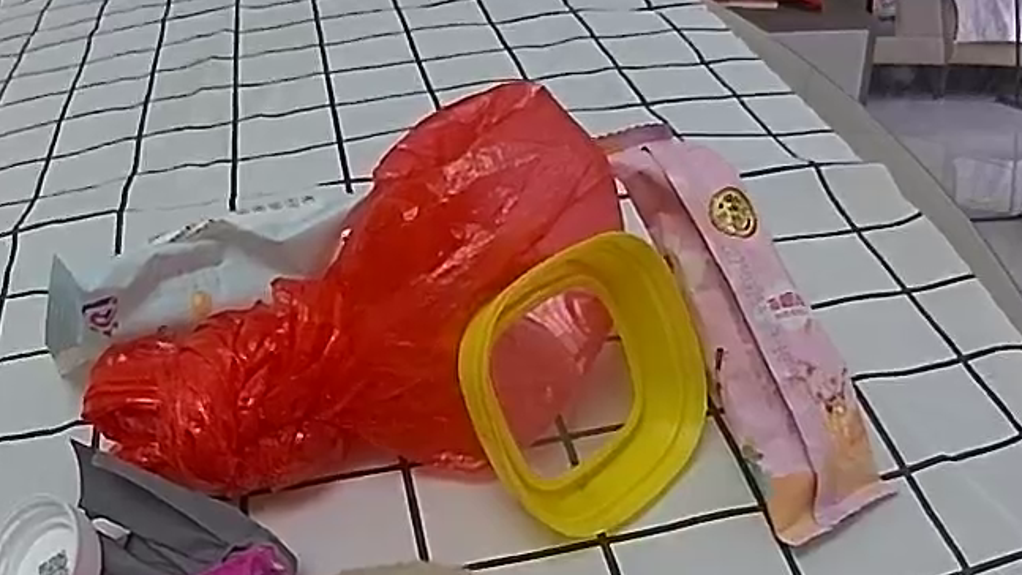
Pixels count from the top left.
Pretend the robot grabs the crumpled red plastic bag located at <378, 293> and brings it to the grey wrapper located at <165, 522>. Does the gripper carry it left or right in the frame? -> left
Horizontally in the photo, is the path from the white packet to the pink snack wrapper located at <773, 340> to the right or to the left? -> right
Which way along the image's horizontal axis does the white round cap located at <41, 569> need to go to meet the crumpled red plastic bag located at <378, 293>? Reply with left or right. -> right
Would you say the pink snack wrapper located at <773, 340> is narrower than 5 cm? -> yes
